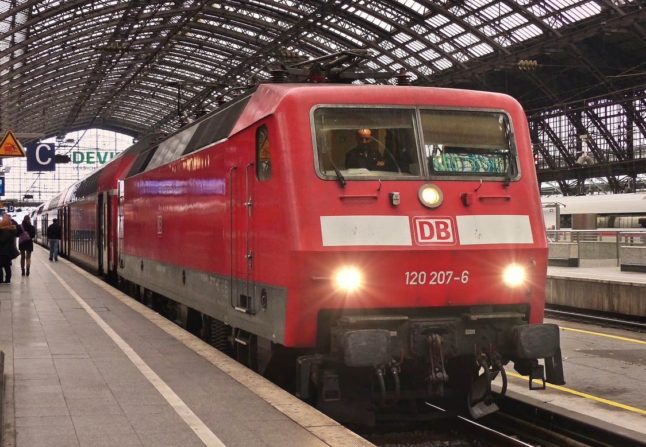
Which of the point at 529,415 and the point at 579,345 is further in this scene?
the point at 579,345

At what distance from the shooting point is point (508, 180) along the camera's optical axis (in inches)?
275

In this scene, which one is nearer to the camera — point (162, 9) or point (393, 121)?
point (393, 121)

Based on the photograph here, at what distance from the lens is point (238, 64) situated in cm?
4998

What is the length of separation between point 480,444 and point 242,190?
3392mm

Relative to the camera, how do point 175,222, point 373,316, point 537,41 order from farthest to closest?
1. point 537,41
2. point 175,222
3. point 373,316

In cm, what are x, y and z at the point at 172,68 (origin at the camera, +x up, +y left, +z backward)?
(1230, 1196, -5852)

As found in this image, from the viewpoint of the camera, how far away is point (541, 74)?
131 feet

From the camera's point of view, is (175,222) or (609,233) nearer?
(175,222)

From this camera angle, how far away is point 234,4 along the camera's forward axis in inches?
1665

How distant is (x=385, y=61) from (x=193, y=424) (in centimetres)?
4213

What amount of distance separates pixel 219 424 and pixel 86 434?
0.99 metres

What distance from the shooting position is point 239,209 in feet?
25.4

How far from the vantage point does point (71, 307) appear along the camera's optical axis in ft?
45.3

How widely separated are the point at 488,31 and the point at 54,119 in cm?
5298

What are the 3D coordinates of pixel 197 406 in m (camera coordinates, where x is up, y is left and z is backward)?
(-1.57, 1.08, -6.34)

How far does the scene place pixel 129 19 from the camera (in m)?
42.0

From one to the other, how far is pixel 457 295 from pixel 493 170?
1.30 metres

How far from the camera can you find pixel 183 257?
10448mm

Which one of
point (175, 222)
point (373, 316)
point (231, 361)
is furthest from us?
point (175, 222)

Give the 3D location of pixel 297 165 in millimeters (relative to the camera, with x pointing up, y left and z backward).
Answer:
(511, 220, -6503)

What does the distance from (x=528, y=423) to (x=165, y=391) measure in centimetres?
349

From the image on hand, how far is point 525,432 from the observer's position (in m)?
7.15
